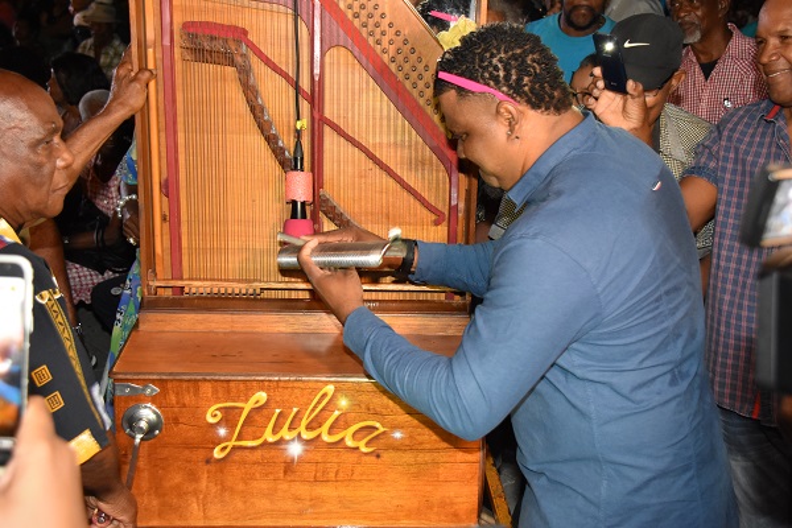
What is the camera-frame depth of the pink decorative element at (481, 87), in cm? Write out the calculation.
Opposite edges: (437, 74), (515, 101)
Real span parallel to the image plane ≈ 14.5 cm
Apparent span = √((515 - 437)² + (101 - 74)²) = 83 px
Focal length ≈ 1140 px
Distance from the camera = focal length · real span / apparent span = 1140 · 14.5 / 83 = 199.2 cm
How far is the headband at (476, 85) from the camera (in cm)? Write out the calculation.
Opposite edges: (436, 74), (514, 100)
Real span parallel to the image plane ≈ 14.3 cm
Apparent span = √((514 - 436)² + (100 - 74)²) = 82 px
Distance from the camera = focal length · real span / apparent span = 1140 · 14.3 / 82 = 198.8 cm
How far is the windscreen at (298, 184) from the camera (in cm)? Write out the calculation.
Opposite edges: (298, 171), (298, 201)
Real span parallel to the image plane ≈ 5.5 cm
Apparent span = 201 - 171 = 30 px
Distance from the camera = focal length · real span / apparent span = 1140 · 5.5 / 30 = 209.0 cm
